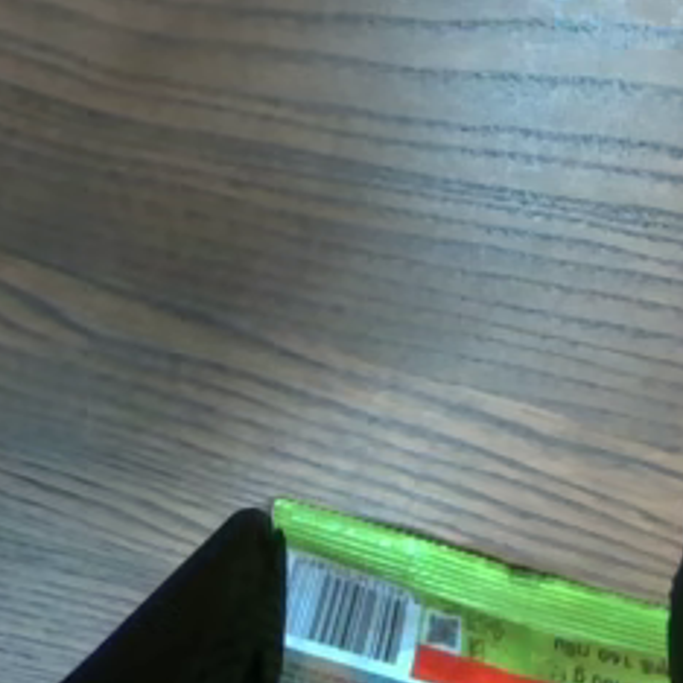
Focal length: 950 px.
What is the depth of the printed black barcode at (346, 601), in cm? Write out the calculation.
Real span ≈ 1.8 cm
Edge pixels: (334, 646), (354, 573)
Span in the image = √((354 - 334)² + (646 - 573)²) = 76 px
Depth = focal length × real span / span in the image = 950 × 1.8 / 76 = 22.5 cm
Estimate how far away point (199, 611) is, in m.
0.072
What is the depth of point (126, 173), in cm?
23.1
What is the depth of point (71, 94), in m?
0.226
